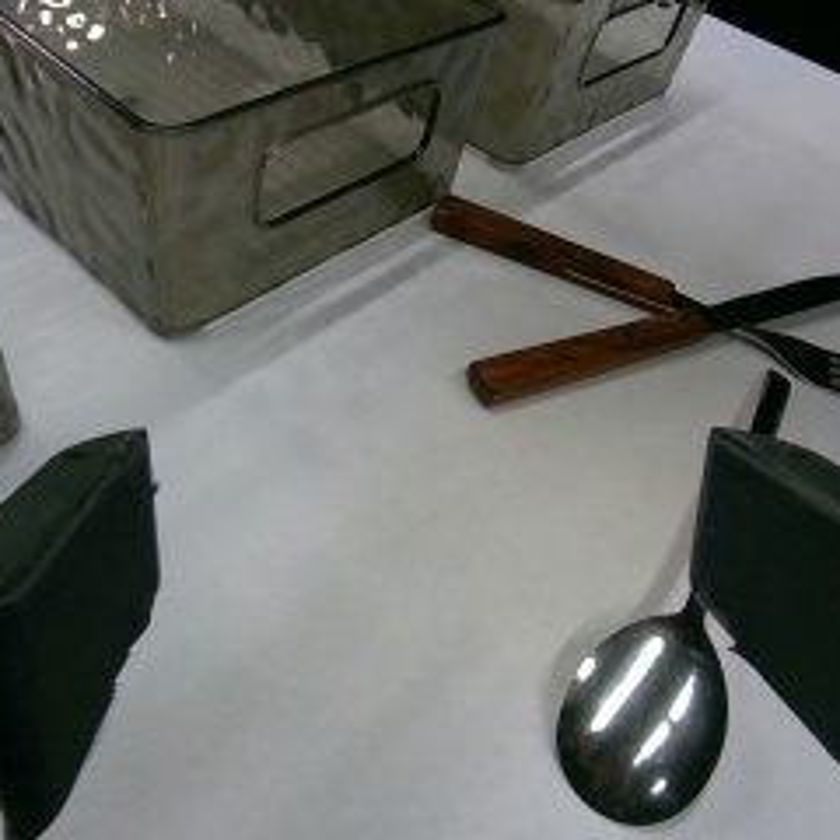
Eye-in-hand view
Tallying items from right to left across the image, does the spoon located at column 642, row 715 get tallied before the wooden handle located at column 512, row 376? Yes.
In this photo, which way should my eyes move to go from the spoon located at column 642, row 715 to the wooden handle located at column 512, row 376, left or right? Left.
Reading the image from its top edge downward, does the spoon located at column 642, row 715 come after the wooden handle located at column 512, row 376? Yes.
